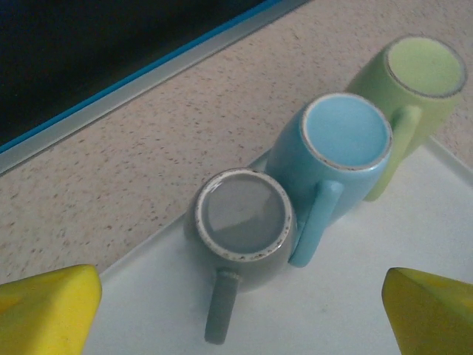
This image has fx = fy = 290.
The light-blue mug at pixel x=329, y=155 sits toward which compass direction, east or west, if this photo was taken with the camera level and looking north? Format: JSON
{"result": "east"}

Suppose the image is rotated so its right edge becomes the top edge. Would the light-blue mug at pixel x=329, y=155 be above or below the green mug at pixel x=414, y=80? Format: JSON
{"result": "below"}

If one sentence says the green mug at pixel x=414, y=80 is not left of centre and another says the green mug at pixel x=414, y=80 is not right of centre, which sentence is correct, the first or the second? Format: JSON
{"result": "the first"}

